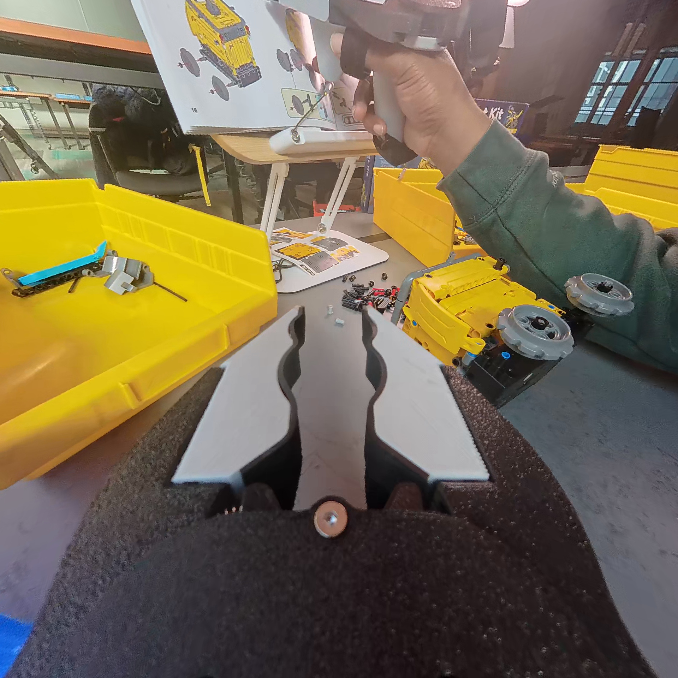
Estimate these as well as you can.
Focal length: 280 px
The estimated distance from the grey table @ (587,458) to the green sleeve @ (550,227) is 19.9 centimetres.
Depth-wise, of the green sleeve @ (550,227) and the grey table @ (587,458), the nearer is the grey table.
The Euclidean distance from the blue-and-black beam assembly @ (62,269) to the yellow bin @ (147,330) measures 15.1 centimetres.
The z-distance from the camera to the blue-and-black beam assembly @ (62,269) is 32.6 centimetres.
Of the two, the surface at (236,186) and the yellow bin @ (147,330), the farther is the surface at (236,186).
The surface at (509,370) lies at roughly 16.8 centimetres from the camera.
The estimated depth of the surface at (644,70) from the camera is 344.8 centimetres.
Seen from the camera, the surface at (98,40) lies at a depth of 100.9 centimetres.
